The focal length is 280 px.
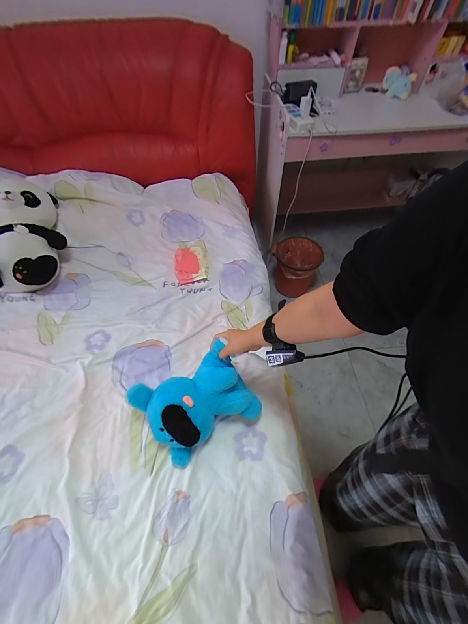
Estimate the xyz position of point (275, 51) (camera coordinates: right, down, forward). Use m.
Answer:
(0.199, -1.262, 1.359)

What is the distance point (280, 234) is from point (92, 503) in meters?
1.450

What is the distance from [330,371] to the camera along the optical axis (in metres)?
1.322

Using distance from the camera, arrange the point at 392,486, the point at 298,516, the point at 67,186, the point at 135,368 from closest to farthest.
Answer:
the point at 392,486
the point at 298,516
the point at 135,368
the point at 67,186

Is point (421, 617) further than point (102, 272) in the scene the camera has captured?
No

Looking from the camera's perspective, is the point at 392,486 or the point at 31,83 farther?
the point at 31,83

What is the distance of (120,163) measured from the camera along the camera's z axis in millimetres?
1277

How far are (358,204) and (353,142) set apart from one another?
58.6cm

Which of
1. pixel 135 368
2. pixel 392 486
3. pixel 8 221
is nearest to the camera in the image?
pixel 392 486

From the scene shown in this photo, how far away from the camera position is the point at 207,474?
682 millimetres

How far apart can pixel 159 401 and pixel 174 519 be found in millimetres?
261

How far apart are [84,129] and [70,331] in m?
0.994

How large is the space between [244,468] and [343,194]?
1.527m

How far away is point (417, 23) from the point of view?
3.655 ft

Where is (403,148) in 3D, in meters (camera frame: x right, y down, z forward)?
(0.711, -0.686, 1.181)

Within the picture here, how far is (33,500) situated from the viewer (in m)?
0.645

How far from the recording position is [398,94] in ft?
4.178

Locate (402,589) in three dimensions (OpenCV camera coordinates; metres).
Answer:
(0.332, 0.546, 0.553)

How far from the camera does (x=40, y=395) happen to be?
77.9 centimetres

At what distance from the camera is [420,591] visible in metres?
0.486

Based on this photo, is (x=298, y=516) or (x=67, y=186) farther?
(x=67, y=186)

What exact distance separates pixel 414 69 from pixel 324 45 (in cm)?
43.6

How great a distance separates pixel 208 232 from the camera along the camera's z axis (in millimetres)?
1158
